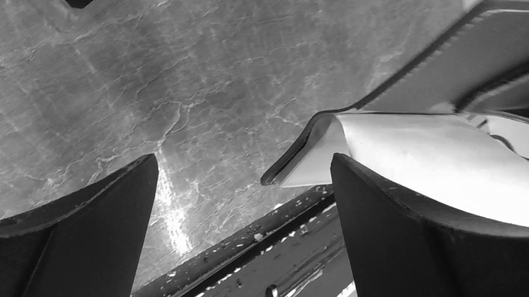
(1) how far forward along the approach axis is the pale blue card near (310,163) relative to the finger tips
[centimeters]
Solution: 1.0 cm.
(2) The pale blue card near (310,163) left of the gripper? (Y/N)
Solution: N.
